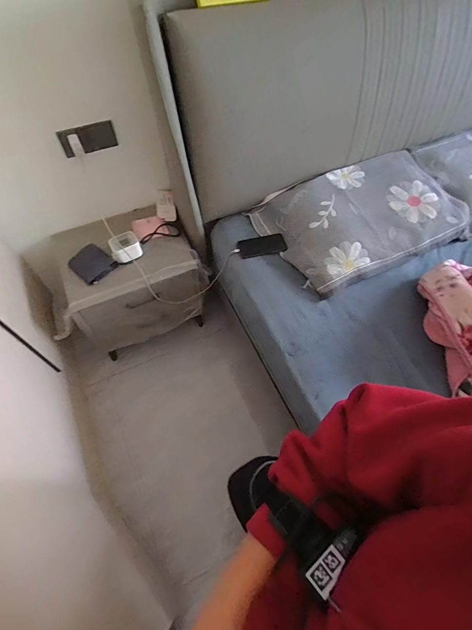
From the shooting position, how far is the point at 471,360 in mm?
856

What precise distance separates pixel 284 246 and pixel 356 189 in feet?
1.066

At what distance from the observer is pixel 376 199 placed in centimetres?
110.4

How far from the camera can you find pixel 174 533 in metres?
1.160

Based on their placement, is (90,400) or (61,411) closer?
(61,411)

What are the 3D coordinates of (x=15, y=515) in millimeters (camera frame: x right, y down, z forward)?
(-401, 362, 626)

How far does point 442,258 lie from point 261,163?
74.3cm

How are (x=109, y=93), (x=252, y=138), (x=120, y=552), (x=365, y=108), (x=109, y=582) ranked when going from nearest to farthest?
(x=109, y=582), (x=120, y=552), (x=109, y=93), (x=365, y=108), (x=252, y=138)

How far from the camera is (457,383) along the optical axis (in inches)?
35.56

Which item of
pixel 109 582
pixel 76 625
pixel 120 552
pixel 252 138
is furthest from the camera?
pixel 252 138

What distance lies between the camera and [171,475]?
4.101 feet

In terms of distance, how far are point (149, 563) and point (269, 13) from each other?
5.573ft

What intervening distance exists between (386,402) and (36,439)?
0.807 metres

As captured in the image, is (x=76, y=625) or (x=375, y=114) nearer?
(x=76, y=625)

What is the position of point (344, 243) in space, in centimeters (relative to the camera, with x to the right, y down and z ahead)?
(34.5, -23.1, 103.5)

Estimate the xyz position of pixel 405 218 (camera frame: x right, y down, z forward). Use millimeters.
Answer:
(570, -329, 1091)

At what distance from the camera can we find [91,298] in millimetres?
1109

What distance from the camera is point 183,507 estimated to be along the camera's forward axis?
1.206 metres

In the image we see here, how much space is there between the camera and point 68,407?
3.543 feet

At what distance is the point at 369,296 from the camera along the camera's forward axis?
1042 millimetres

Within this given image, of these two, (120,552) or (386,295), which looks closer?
(120,552)

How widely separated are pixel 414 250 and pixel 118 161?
1.035 meters

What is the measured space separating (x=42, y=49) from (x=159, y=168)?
0.423 meters
